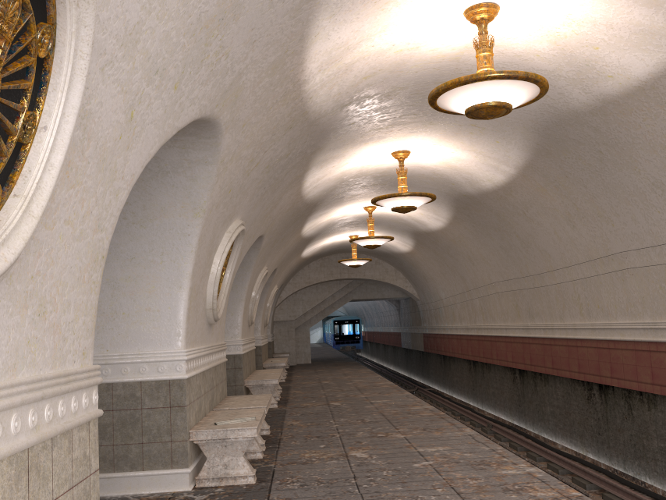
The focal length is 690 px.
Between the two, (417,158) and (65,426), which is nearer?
(65,426)

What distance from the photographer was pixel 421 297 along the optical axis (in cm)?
2452

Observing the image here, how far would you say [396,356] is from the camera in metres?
33.9

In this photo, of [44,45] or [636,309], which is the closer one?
[44,45]

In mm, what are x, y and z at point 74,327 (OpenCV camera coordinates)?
(-1180, 353, 3167)

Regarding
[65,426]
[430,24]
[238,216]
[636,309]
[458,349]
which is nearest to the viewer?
[65,426]

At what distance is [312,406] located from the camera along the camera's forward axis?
39.8 ft

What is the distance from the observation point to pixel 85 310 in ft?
10.9

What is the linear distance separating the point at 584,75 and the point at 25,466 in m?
6.24

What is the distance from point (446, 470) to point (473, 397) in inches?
512

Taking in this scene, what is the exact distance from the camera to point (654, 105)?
22.1ft

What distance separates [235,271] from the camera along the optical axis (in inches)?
378

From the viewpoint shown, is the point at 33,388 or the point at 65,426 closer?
the point at 33,388

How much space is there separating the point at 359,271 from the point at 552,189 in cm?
1524

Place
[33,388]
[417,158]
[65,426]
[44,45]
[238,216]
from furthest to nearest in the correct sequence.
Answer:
[417,158] → [238,216] → [65,426] → [33,388] → [44,45]

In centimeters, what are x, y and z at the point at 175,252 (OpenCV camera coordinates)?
(-139, 2, 614)

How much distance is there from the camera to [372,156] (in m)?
10.7

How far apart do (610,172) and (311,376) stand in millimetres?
12749

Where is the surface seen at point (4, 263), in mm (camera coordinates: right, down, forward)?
(-1022, 42, 2164)

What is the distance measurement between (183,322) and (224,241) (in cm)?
144

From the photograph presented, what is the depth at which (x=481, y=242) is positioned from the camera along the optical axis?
1460cm

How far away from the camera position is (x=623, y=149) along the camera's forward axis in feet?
25.5

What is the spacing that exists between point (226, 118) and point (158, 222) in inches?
54.2
